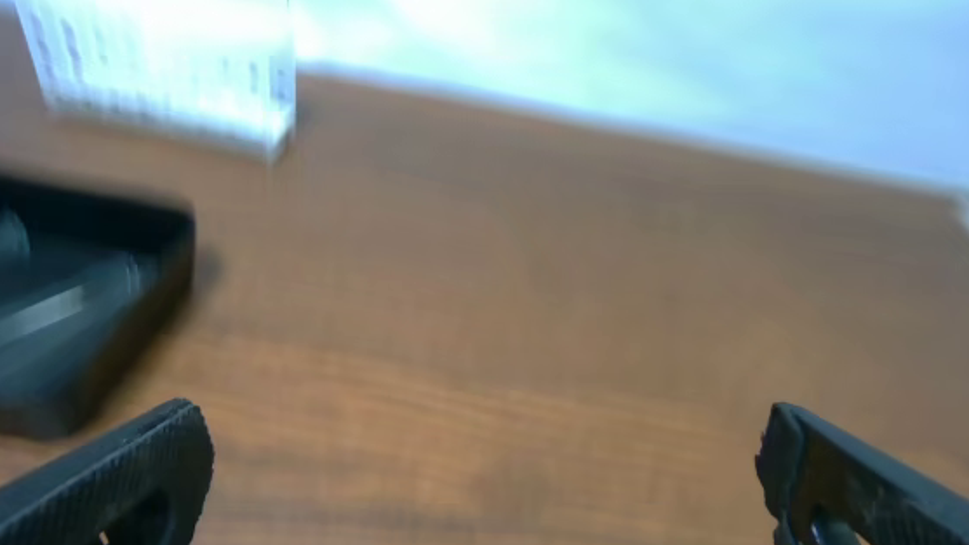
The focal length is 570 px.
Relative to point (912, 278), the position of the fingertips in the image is lower.
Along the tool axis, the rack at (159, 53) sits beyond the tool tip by 347 millimetres.
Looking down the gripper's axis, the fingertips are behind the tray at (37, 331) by 150 millimetres.
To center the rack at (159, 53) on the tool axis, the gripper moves 237 millimetres left and 15 millimetres up.
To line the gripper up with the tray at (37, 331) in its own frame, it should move 221 millimetres left and 87 millimetres down.
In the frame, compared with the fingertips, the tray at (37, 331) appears higher.
